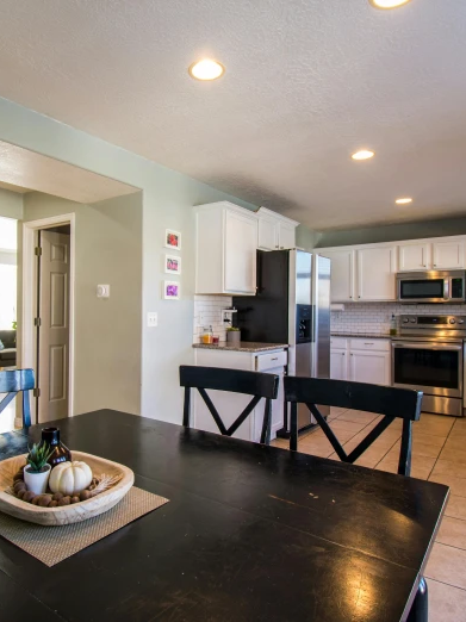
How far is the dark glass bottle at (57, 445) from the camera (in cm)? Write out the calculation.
Edges: (48, 426), (61, 462)
Physical span: about 10.4 cm
Span in the image = sqrt((61 - 48)^2 + (462 - 426)^2) = 38 px
Focal length: about 420 px
Depth = focal length * physical span / span in the image = 420 * 10.4 / 38 = 114.9 cm
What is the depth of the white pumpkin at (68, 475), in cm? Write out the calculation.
Edges: (48, 477), (93, 477)
Physical span: about 11.0 cm
Span in the image = 93 - 48 = 45 px
Depth = focal length * physical span / span in the image = 420 * 11.0 / 45 = 102.7 cm
